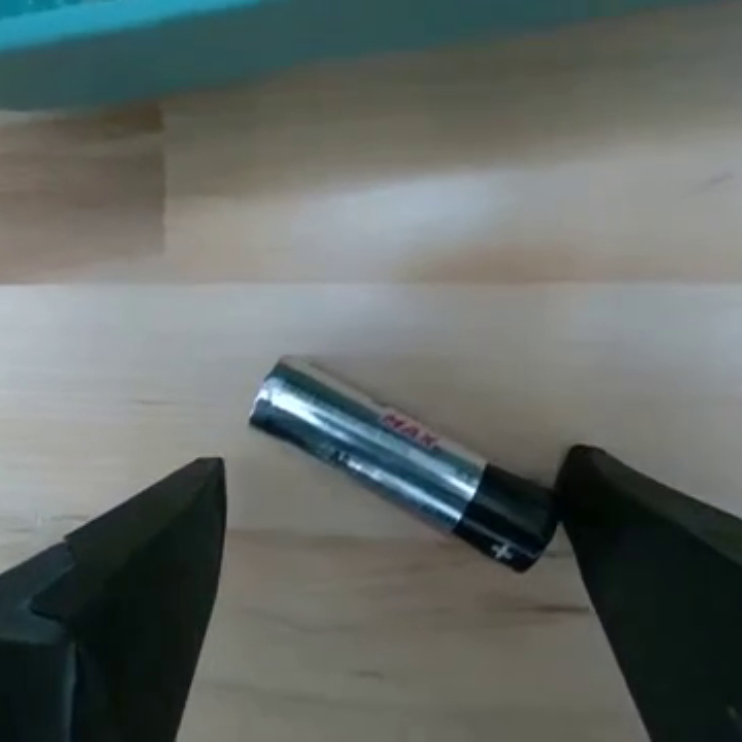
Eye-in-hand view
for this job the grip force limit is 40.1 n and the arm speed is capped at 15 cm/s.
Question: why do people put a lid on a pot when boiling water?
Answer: the lid keeps the heat in, so the water boils faster.

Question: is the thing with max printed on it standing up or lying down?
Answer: it's lying down on its side.

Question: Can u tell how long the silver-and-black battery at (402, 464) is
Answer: Roughly 4.9 cm.

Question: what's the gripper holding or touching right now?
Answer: it isn't gripping anything, but the right finger looks to be touching the black end of the battery.

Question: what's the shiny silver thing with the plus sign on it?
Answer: it's a battery.

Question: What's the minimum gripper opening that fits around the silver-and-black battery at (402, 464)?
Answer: It measures about 1.3 cm.

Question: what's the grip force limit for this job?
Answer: the grip force limit is 40.1 n.

